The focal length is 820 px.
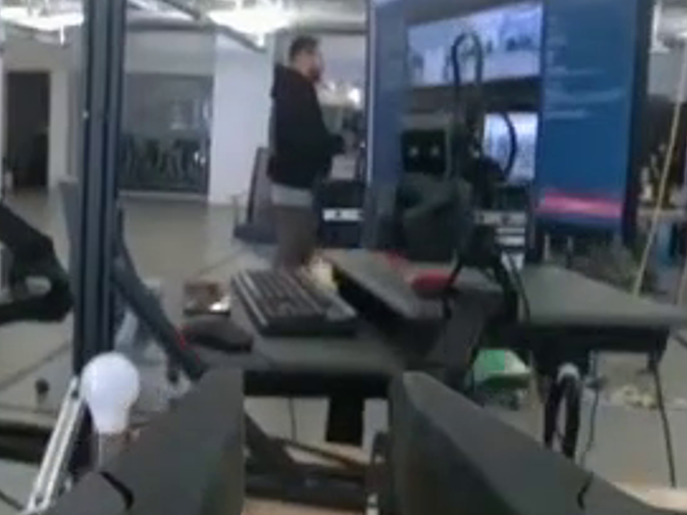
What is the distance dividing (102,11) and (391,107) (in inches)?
30.82

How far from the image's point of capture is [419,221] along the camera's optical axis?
0.684 meters

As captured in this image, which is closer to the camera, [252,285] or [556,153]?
[556,153]

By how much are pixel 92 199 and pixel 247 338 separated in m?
0.416

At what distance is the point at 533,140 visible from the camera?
4.077 ft

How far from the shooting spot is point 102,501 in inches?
2.63

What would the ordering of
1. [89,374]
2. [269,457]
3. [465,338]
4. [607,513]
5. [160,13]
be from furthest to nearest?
[160,13] → [465,338] → [269,457] → [89,374] → [607,513]

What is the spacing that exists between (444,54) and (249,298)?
1.704ft

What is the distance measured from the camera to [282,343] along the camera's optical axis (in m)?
1.232

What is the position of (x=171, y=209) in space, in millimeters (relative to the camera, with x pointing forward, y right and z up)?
(5055, -1077, 299)

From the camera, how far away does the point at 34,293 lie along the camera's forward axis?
3.212 ft

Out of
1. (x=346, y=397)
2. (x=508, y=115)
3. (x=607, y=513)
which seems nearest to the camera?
(x=607, y=513)

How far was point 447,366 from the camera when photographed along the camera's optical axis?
94.0 cm

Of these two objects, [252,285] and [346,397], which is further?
[252,285]

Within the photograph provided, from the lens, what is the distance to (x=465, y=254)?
2.238 ft

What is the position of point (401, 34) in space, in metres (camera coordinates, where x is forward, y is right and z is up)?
(1.492, 0.099, 0.396)

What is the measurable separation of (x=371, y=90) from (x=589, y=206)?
0.563 m

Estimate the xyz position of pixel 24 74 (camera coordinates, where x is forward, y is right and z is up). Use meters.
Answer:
(4.688, -1.886, 1.079)

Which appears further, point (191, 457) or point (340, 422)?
point (340, 422)

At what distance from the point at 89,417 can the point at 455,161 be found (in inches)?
17.95

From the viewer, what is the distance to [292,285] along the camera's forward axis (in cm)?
151.9

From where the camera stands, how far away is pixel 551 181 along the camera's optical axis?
1.223 metres

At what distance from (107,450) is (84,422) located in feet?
0.156
